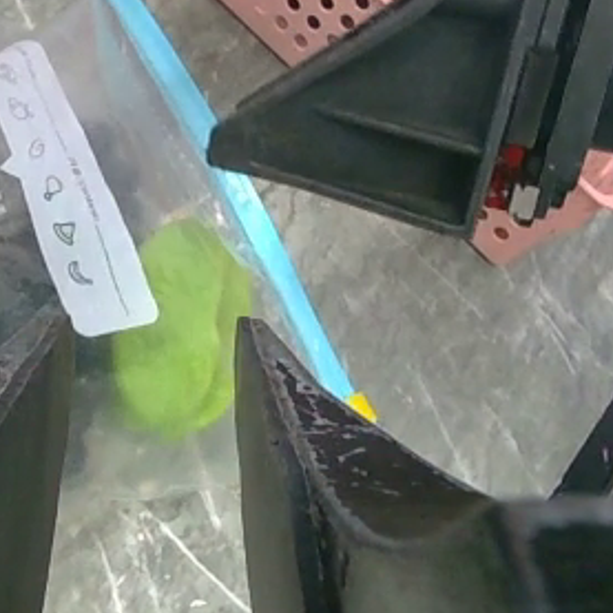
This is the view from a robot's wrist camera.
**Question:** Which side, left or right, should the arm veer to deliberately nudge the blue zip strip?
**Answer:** left

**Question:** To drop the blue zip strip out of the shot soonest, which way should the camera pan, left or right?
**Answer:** right

